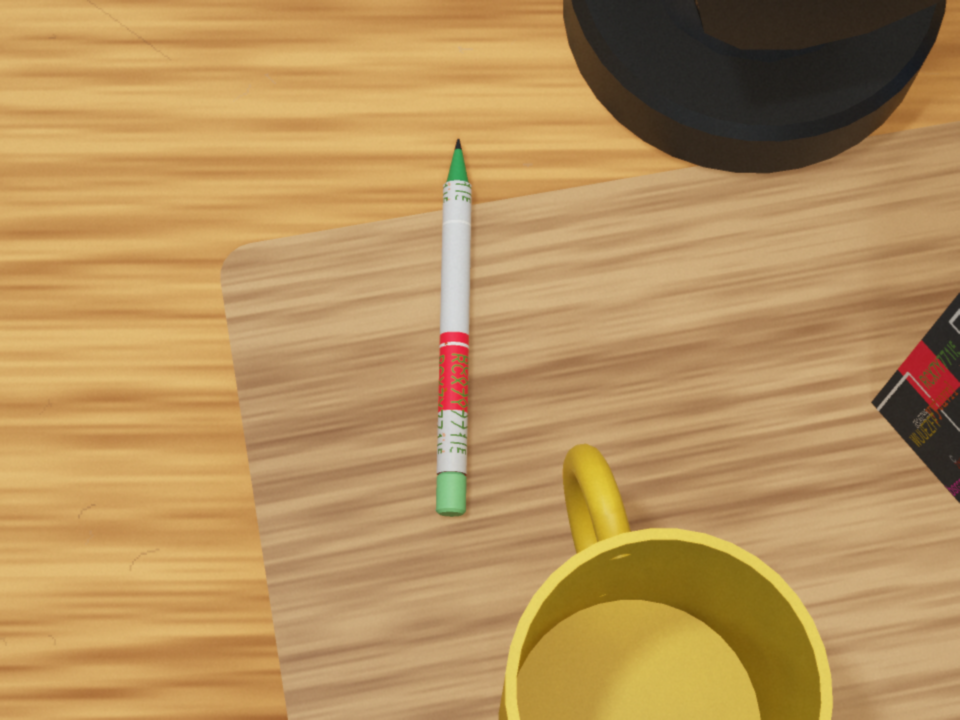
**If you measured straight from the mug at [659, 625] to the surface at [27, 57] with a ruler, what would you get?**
30.2 cm

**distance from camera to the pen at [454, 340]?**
59.0 cm

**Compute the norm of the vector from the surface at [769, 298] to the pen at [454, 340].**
11.1 cm

